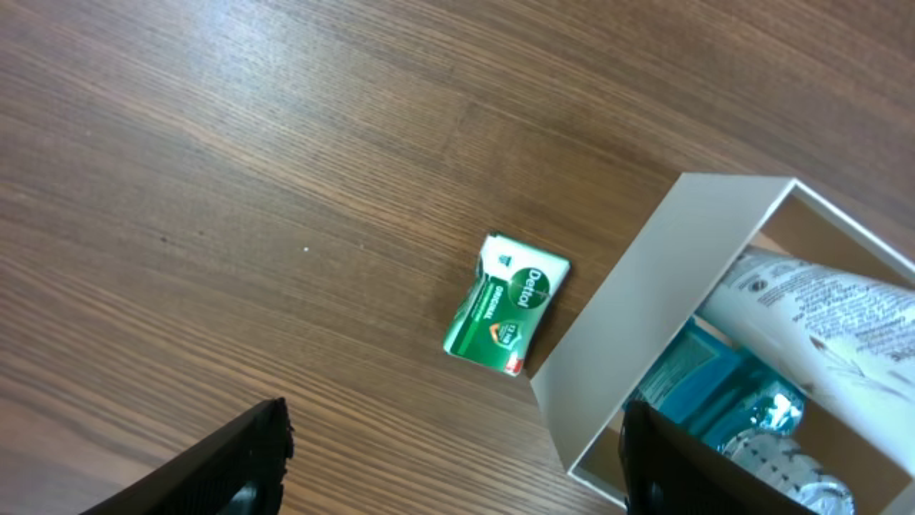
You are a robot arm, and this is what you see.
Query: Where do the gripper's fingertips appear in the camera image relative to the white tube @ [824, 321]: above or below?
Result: below
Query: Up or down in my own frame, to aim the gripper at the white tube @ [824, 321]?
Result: down
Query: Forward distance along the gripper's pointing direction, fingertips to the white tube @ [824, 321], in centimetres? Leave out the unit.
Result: 8.8
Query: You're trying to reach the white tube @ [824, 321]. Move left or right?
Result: right
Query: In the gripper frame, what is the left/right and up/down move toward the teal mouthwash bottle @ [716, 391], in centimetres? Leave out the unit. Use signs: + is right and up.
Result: (13.1, -9.0)
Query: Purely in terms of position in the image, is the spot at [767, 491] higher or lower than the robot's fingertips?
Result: lower
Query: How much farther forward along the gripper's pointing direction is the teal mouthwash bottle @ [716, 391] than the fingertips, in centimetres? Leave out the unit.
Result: 10.9
